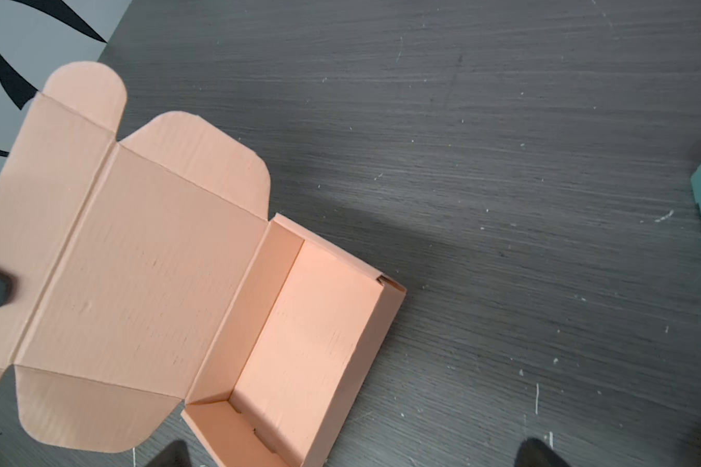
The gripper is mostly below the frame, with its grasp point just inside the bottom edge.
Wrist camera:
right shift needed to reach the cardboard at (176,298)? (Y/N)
N
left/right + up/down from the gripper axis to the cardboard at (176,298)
left 12.0 cm and down 4.3 cm
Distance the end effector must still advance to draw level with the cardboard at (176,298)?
14.0 cm
